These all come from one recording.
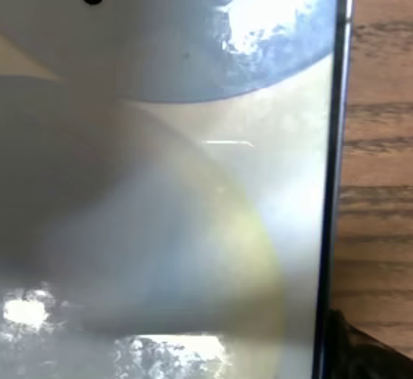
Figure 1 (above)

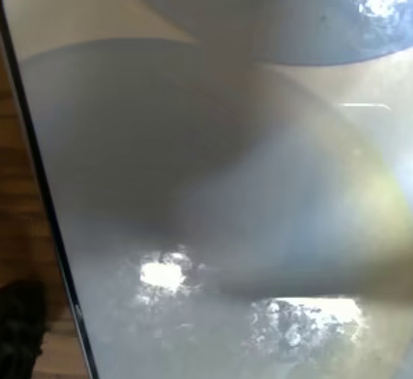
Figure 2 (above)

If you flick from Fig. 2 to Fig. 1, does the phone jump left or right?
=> Left.
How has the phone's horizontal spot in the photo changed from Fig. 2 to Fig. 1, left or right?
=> Left.
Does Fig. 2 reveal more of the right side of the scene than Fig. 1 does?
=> No.
